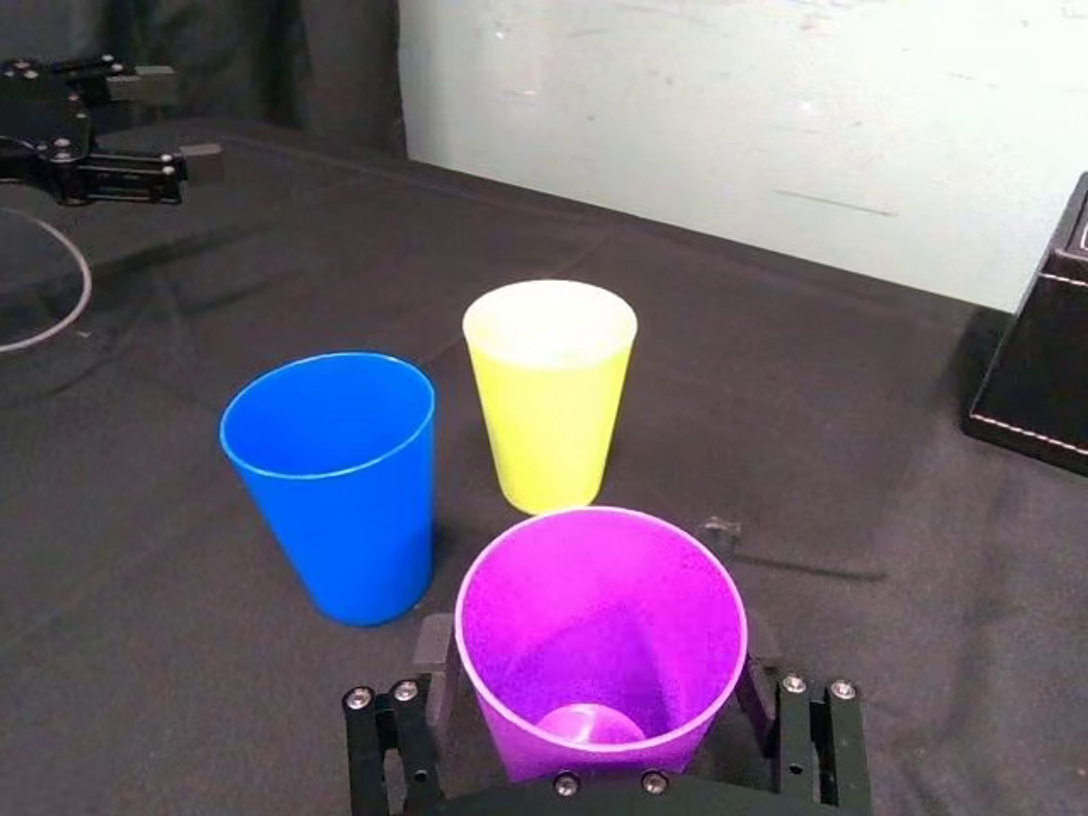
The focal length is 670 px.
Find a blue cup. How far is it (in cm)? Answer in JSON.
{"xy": [335, 481], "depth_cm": 18.2}
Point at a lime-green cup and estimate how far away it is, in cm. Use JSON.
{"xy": [548, 391], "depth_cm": 22.8}
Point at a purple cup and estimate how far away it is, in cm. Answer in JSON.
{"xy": [599, 631], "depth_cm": 18.4}
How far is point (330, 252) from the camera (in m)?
0.49
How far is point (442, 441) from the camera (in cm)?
32.1
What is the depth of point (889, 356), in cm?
37.9
